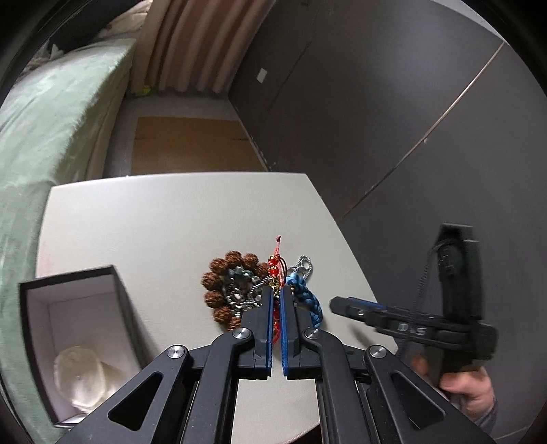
<question>In three-dimensional space, how far apart are the spot at column 364, row 327 and the dark wall at column 393, row 102? Round it.</question>
<answer>about 66 centimeters</answer>
<question>distance from camera to the white table at column 154, row 219? Round it.</question>
<answer>about 22 centimeters</answer>
<question>how about the dark wall at column 393, row 102, is it farther than 20 centimeters from the camera
(Y/N)</question>
<answer>Y</answer>
<question>If I'm looking through this camera, how far away is the spot at column 154, row 154? Round it.</question>
<answer>about 82 centimeters</answer>
<question>From the white table at column 154, row 219, how far is the spot at column 421, row 250? Round it.</question>
<answer>about 66 centimeters</answer>
<question>Find the distance between the spot at column 364, row 327 and the camera. Round it.</question>
<answer>about 27 centimeters</answer>
<question>Farther one, the spot at column 164, row 332 or the spot at column 217, row 185?</question>
<answer>the spot at column 217, row 185</answer>
